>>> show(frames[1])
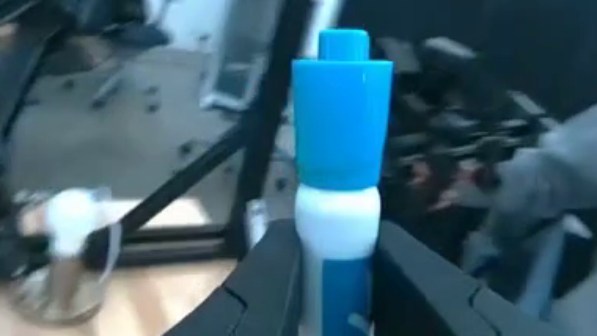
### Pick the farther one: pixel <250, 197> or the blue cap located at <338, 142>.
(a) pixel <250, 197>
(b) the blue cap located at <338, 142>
(a)

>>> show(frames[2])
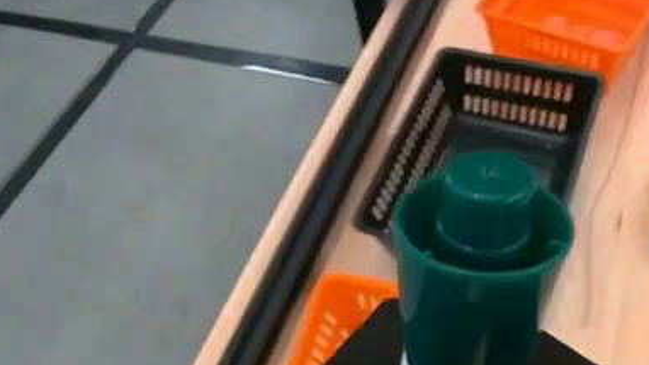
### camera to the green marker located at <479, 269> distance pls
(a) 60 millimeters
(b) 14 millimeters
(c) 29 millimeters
(a)

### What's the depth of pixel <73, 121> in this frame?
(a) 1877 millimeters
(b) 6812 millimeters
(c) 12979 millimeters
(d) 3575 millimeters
(a)

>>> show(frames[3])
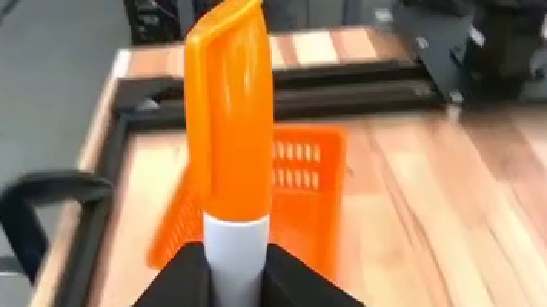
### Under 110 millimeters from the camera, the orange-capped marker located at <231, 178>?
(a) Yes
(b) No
(a)

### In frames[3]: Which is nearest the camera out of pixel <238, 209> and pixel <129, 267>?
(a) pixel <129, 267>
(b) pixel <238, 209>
(b)

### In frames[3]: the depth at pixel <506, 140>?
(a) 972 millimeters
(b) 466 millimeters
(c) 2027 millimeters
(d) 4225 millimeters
(b)

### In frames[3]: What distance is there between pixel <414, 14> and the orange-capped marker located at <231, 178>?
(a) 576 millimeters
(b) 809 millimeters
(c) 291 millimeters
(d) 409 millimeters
(a)

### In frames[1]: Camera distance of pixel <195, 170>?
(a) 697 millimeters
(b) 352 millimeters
(a)

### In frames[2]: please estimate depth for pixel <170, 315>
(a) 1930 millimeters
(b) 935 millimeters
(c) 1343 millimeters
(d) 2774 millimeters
(c)

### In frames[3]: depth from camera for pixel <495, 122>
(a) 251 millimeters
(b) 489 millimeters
(b)

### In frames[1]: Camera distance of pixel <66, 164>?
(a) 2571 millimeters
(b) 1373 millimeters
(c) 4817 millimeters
(a)

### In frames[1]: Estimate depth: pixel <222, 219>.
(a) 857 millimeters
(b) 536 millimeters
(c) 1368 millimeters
(a)

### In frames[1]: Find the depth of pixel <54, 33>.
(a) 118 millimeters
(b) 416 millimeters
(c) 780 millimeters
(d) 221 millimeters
(c)

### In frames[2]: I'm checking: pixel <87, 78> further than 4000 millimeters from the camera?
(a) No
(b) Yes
(a)

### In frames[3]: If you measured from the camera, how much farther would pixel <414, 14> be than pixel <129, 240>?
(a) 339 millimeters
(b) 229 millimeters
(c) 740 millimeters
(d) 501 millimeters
(b)

